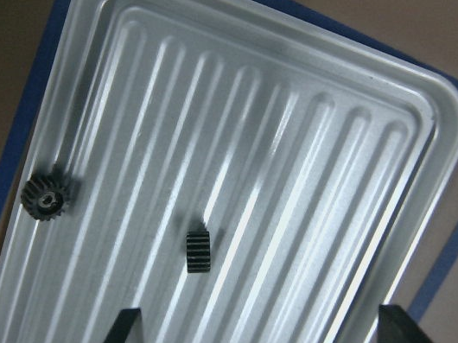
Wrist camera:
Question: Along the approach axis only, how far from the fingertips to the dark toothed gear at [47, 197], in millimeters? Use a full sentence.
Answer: Projected onto the approach axis, the distance from the fingertips to the dark toothed gear at [47, 197] comes to 49 mm.

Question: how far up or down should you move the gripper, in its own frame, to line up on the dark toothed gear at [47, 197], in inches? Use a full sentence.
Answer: In the gripper's own frame, the vertical correction needed to align with the dark toothed gear at [47, 197] is 1.6 in up.

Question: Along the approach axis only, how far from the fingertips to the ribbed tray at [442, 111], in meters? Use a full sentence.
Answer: Along the tool axis, the ribbed tray at [442, 111] sits beyond the tool tip by 0.053 m.

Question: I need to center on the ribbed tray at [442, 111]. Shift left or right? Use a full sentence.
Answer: Measured against the claw, the ribbed tray at [442, 111] lies right.

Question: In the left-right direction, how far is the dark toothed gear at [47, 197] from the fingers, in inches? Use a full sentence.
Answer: The off-center distance of the dark toothed gear at [47, 197] from the gripper centerline is 4.1 in left.

